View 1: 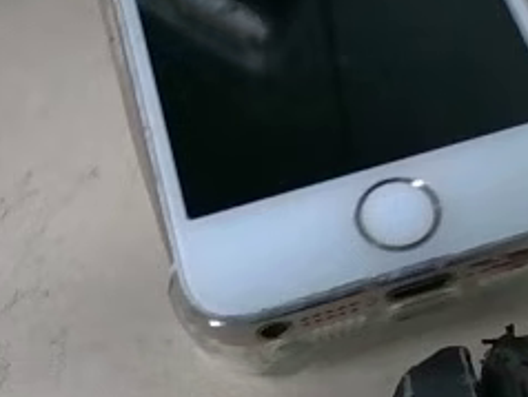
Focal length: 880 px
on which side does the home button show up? right
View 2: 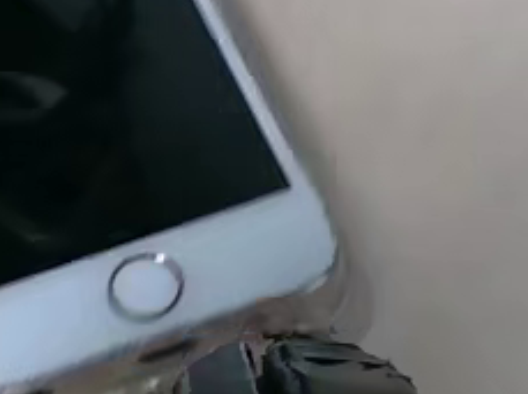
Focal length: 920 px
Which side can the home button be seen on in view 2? left
